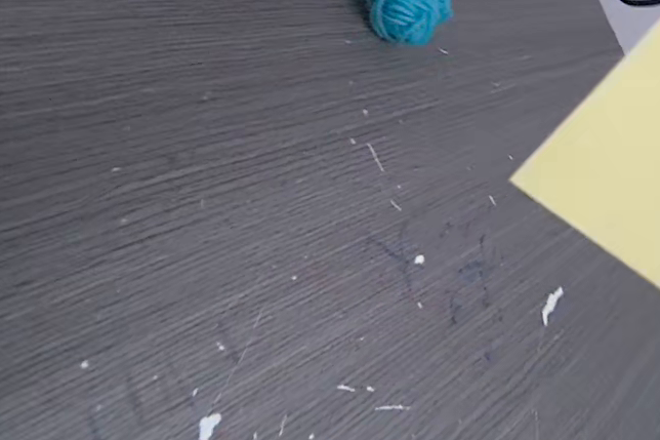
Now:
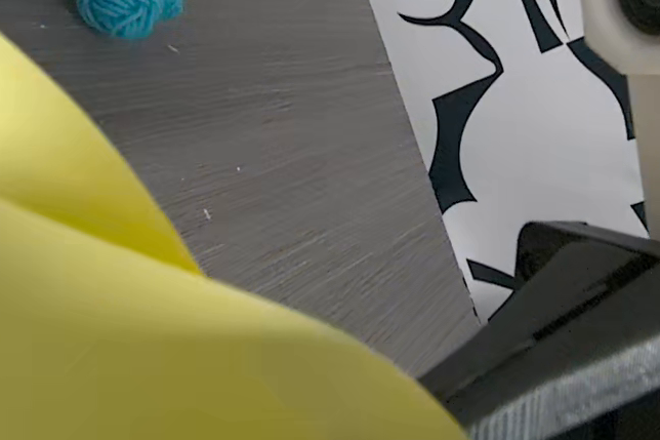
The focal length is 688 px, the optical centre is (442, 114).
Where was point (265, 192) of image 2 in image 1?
hidden
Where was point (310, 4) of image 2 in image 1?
out of view
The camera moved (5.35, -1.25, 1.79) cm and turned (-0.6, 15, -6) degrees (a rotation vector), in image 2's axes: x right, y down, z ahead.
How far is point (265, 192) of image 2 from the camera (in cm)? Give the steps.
In image 1: hidden, so can't triangulate
Depth ≈ 46.8 cm
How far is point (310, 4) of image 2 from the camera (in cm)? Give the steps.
In image 1: out of view, so can't triangulate
Depth ≈ 59.8 cm
